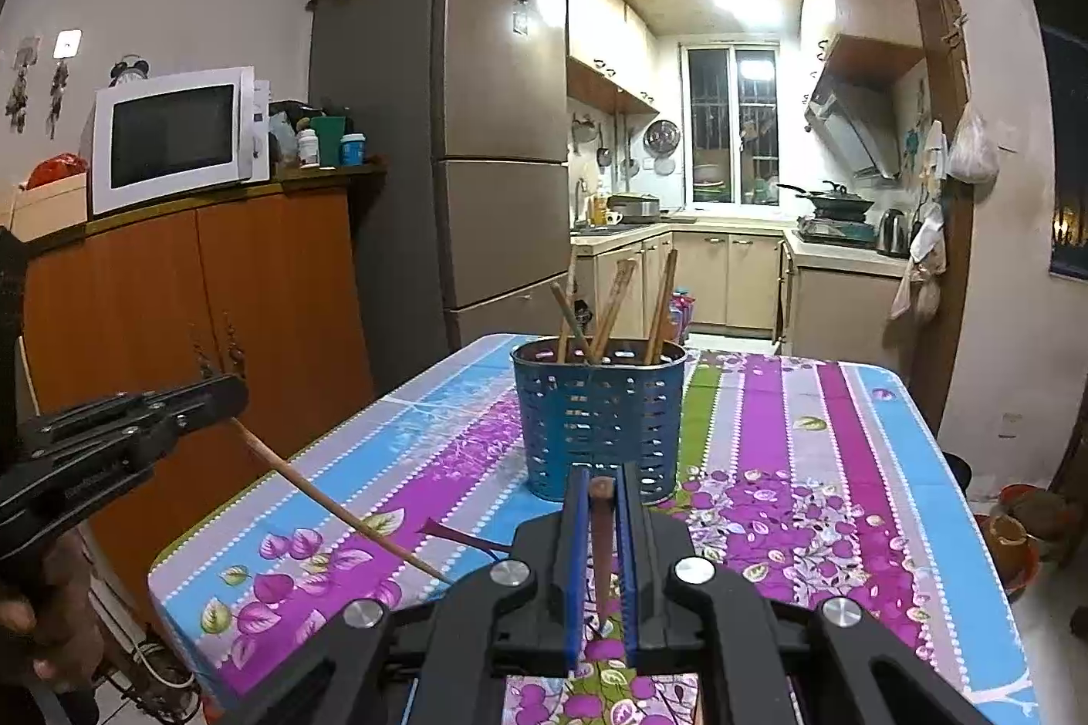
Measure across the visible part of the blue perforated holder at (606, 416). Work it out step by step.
True span ≈ 14.2 cm
Edges: (522, 419), (680, 421)
Apparent span = √((680 − 522)² + (421 − 419)²) = 158 px
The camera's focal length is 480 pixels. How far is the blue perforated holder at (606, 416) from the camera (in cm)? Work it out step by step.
Depth = focal length × true span / apparent span = 480 × 14.2 / 158 = 43.1 cm
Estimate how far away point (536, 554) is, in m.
0.091
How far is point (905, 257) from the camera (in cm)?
169.0
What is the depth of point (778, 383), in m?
0.682
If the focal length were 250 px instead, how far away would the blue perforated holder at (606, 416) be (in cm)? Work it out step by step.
Depth = focal length × true span / apparent span = 250 × 14.2 / 158 = 22.5 cm
